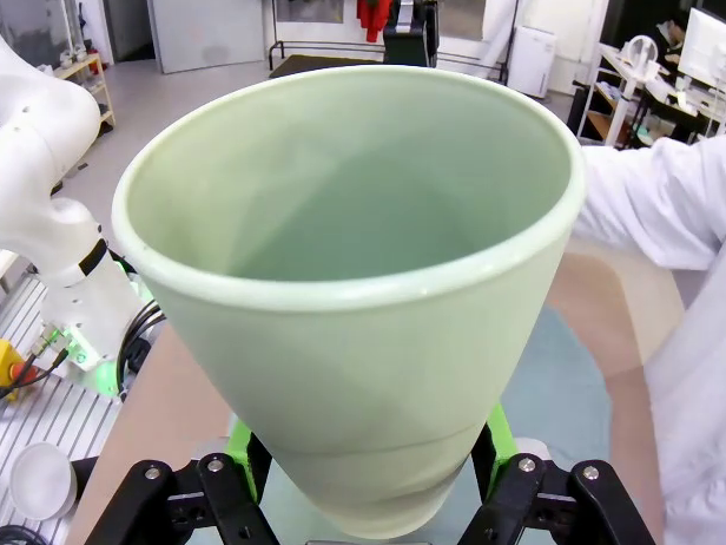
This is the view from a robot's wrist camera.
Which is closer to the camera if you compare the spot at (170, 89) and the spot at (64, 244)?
spot at (64, 244)
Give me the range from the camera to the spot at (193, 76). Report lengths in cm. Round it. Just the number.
338
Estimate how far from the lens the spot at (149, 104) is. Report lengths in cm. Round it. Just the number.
295
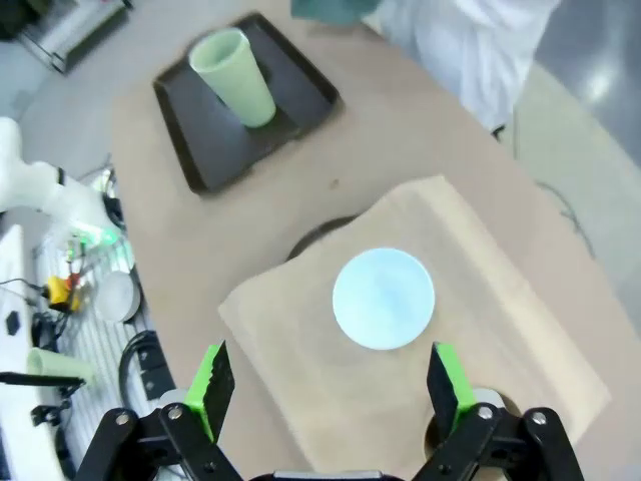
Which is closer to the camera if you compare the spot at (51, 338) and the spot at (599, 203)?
spot at (51, 338)
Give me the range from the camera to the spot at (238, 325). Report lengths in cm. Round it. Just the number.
49
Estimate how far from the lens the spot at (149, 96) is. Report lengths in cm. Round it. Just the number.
72
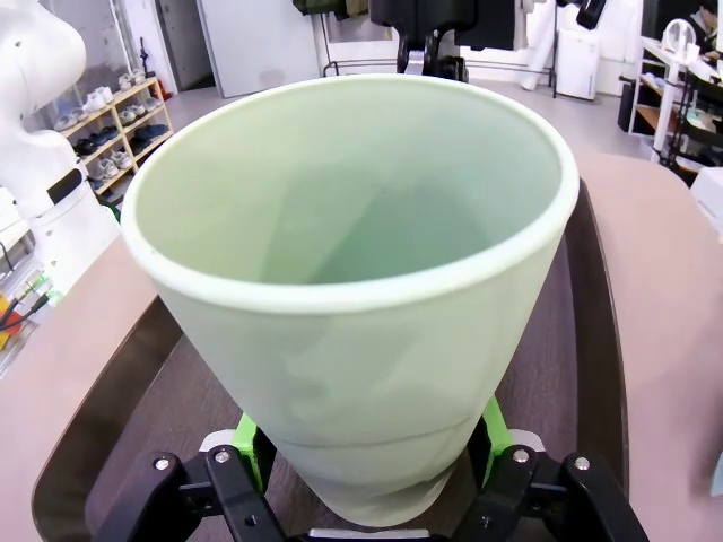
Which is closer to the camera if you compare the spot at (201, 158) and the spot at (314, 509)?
spot at (201, 158)
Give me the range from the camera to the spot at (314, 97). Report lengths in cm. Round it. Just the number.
10
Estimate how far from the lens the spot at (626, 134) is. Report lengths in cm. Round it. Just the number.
236
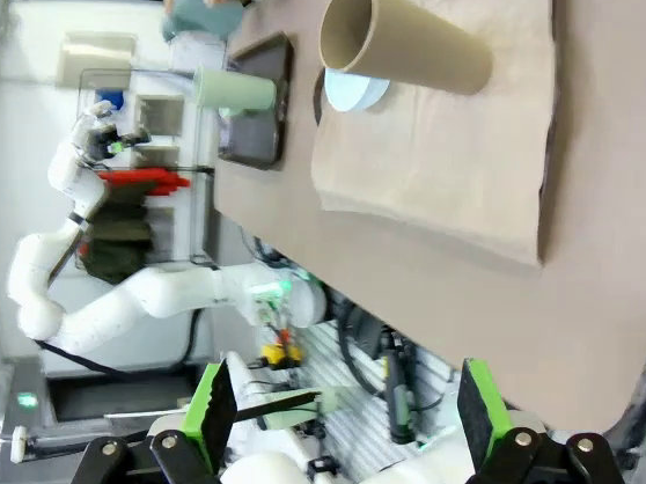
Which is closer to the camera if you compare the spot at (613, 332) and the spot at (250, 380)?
spot at (613, 332)
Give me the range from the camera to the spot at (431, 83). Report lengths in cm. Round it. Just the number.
36
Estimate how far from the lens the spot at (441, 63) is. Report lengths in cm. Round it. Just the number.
34
